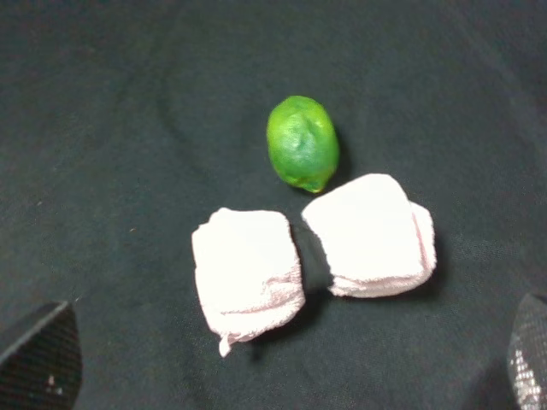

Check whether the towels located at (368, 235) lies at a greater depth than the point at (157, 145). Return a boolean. false
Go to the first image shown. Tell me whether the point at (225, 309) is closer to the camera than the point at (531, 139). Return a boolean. true
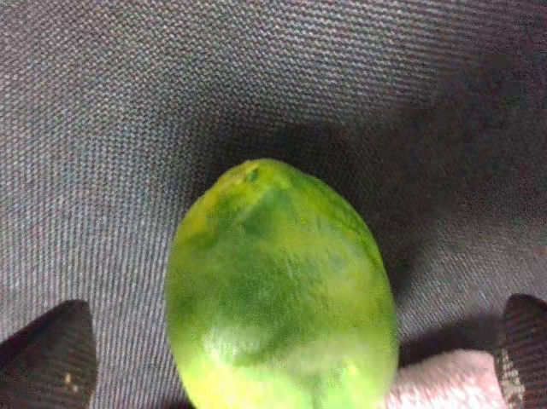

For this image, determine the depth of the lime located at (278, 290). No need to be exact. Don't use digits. one hundred sixteen millimetres
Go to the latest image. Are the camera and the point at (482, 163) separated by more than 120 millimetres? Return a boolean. true
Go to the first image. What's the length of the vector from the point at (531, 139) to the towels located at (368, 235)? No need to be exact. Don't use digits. two hundred twenty-six millimetres
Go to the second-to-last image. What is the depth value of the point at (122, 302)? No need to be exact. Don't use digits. four hundred thirty-three millimetres
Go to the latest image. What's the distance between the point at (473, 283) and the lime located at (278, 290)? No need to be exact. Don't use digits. ninety-nine millimetres
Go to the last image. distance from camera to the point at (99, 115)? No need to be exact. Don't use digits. one hundred forty-eight millimetres
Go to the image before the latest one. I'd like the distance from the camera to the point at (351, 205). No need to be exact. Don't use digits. three hundred eighty-eight millimetres
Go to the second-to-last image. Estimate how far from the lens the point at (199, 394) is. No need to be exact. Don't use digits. four hundred six millimetres
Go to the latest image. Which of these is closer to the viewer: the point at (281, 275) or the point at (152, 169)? the point at (281, 275)
